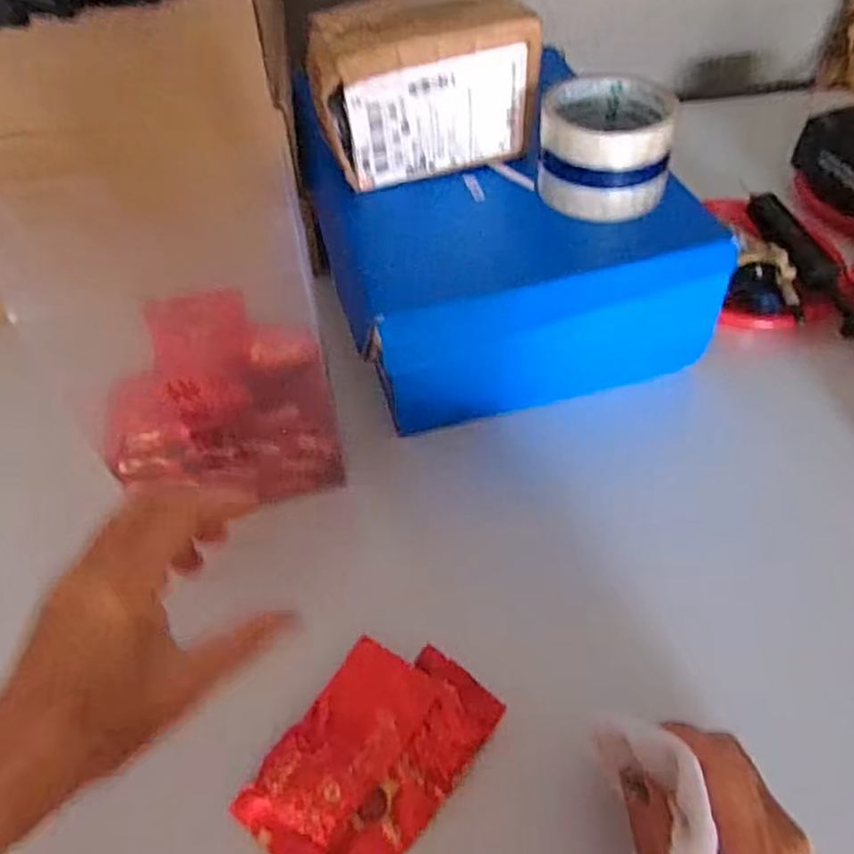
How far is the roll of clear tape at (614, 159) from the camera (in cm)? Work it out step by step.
Opposite edges: (606, 75), (606, 223)
True span ≈ 10.1 cm
Span in pixels = 223 − 75 = 148 px
Focal length ≈ 710 px
Depth = focal length × true span / span in pixels = 710 × 10.1 / 148 = 48.5 cm
